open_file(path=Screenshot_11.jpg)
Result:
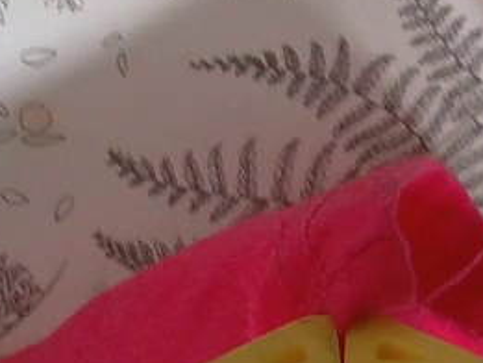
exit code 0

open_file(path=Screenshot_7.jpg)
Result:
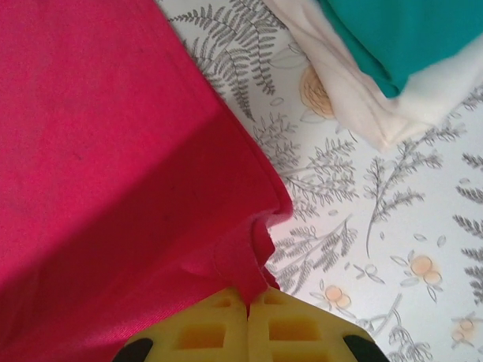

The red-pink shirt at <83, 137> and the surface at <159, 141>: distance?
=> It's about 6.8 cm.
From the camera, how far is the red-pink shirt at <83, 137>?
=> About 24.7 cm.
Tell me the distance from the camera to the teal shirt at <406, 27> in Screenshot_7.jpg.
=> Around 13.9 cm.
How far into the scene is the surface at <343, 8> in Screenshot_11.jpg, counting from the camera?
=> Depth: 15.3 cm.
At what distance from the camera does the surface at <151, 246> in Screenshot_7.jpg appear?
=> Roughly 23.2 cm from the viewpoint.
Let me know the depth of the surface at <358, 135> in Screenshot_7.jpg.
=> About 19.5 cm.
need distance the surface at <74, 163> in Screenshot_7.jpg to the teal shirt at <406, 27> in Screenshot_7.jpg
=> Roughly 24.5 cm in a straight line.
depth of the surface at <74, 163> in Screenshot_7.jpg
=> Roughly 25.0 cm.
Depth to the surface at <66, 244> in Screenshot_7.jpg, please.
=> Approximately 25.1 cm.
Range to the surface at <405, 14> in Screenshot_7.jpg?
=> Looks like 13.8 cm.
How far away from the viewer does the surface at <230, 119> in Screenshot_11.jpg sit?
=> About 16.4 cm.
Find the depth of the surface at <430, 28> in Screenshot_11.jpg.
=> 15.1 cm from the camera.
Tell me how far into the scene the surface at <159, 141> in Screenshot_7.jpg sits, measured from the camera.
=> Depth: 23.1 cm.
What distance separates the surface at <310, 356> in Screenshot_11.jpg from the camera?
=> Maybe 8.3 cm.
